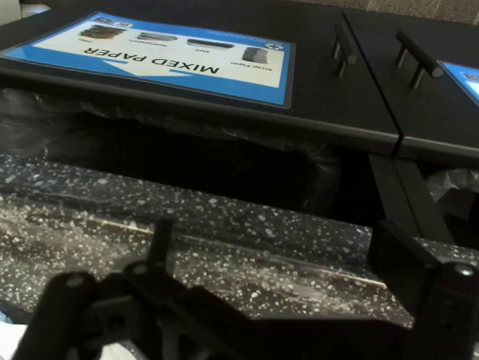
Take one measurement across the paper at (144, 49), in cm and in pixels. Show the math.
Real size: about 28.3 cm
Opposite edges: (51, 33), (290, 75)
Size in pixels = sqrt((290 - 51)^2 + (75 - 33)^2) = 243 px
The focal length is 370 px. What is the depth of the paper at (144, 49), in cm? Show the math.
Depth = focal length * real size / size in pixels = 370 * 28.3 / 243 = 43.1 cm
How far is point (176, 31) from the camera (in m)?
0.493
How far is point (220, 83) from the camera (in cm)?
35.4
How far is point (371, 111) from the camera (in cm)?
32.8
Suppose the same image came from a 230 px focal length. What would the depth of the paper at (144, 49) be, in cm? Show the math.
Depth = focal length * real size / size in pixels = 230 * 28.3 / 243 = 26.8 cm
